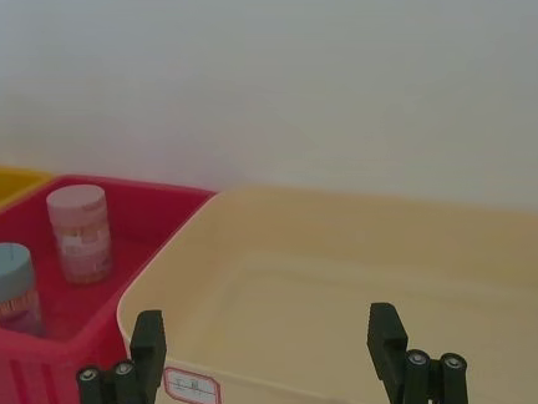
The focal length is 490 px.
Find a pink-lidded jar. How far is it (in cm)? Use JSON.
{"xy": [77, 207], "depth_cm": 41.2}
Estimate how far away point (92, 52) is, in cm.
47.0
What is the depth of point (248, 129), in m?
0.460
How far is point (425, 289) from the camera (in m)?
0.438
